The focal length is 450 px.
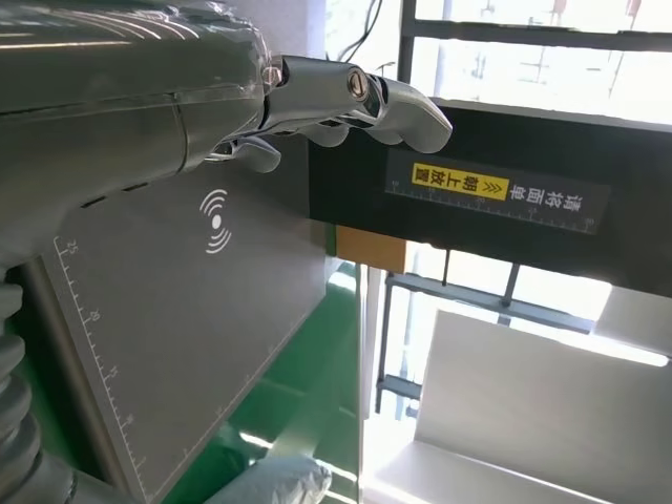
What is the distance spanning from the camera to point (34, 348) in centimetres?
25.9

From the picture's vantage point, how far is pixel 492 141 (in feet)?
1.362

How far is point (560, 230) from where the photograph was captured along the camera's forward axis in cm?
42.7

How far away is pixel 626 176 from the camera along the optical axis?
388 millimetres

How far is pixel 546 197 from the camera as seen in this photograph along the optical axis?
419 mm

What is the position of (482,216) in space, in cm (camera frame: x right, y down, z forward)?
(14.5, -3.5, 45.1)

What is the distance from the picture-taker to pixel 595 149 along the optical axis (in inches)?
15.25

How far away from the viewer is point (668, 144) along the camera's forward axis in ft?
1.202

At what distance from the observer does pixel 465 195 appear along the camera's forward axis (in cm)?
44.8

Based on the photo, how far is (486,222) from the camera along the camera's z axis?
452 millimetres

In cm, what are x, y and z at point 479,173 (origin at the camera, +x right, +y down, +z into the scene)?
(13.6, -7.5, 43.2)
